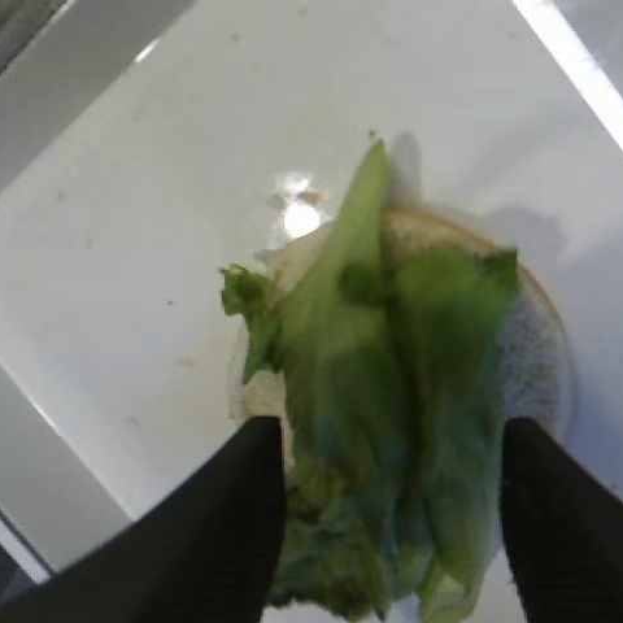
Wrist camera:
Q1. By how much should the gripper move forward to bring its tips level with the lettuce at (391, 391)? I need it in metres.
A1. 0.015

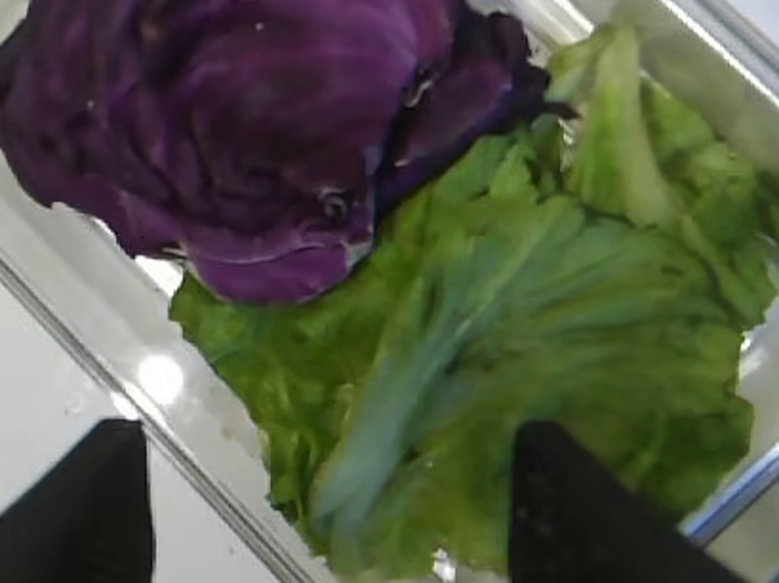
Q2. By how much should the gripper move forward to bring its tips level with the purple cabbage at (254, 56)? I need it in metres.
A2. 0.095

